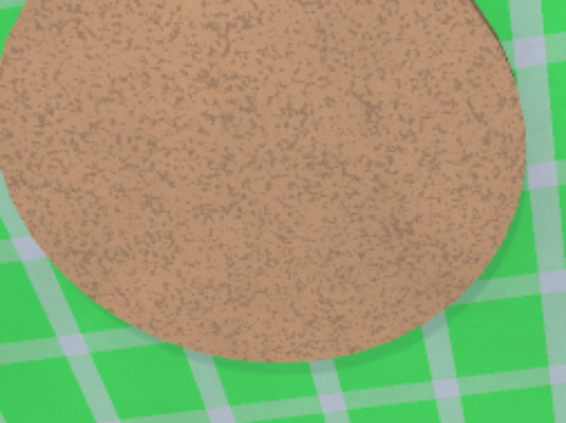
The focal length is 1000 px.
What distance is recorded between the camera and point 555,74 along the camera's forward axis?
184 mm

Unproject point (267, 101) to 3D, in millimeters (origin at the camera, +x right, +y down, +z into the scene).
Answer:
(-3, -21, 189)

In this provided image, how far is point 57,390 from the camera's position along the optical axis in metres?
0.241

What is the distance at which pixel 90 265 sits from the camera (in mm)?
214

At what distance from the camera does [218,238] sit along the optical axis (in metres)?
0.208

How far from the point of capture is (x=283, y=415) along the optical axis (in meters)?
0.239

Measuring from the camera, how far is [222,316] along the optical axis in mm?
219

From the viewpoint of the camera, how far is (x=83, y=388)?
24.0 cm

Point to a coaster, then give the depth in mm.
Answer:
(260,126), 192 mm

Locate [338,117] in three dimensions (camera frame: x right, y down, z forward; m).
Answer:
(0.011, -0.018, 0.190)

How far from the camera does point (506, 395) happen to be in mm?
229
